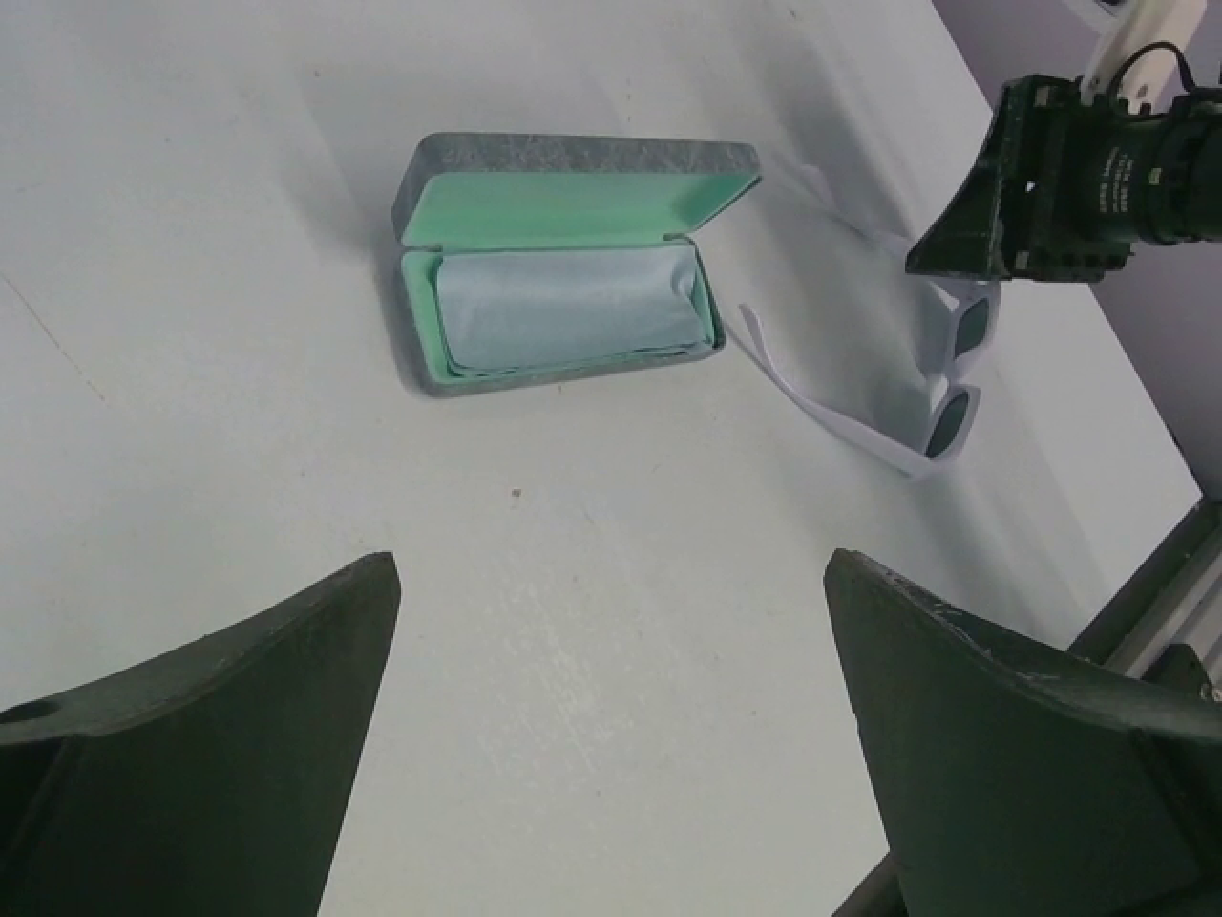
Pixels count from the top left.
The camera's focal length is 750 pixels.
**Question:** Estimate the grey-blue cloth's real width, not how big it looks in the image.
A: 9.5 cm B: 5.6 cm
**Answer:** B

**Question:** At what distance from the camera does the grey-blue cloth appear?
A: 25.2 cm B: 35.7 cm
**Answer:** B

